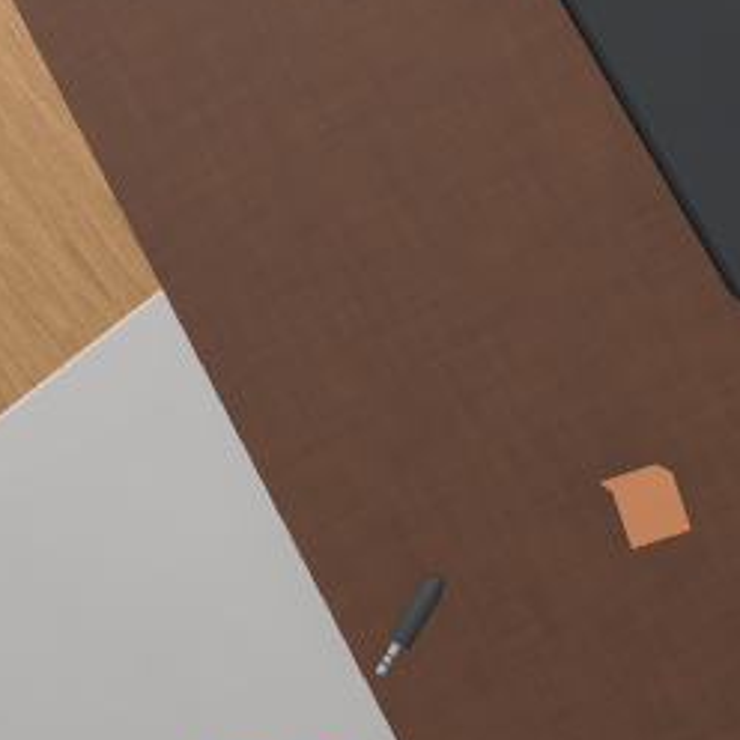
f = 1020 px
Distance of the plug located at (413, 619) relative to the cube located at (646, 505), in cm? approximately 9.1cm
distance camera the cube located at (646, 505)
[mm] approximately 355mm
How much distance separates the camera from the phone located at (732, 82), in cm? approximately 36.2cm
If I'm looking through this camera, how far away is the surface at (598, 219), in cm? approximately 37.2cm
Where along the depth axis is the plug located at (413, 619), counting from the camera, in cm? approximately 36.8cm
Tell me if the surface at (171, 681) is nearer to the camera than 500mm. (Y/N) Y
